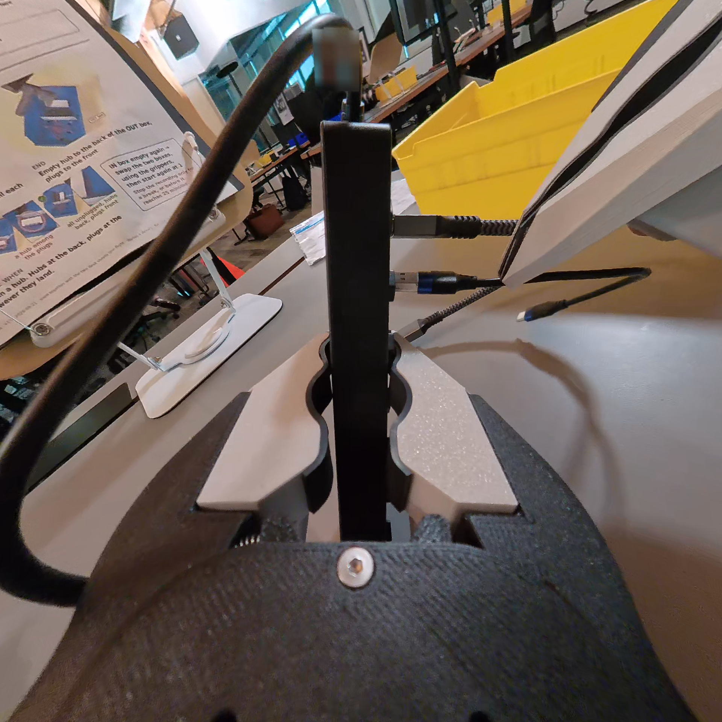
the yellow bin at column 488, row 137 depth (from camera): 26.8 cm.
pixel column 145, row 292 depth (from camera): 6.4 cm.
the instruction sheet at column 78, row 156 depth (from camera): 28.6 cm.
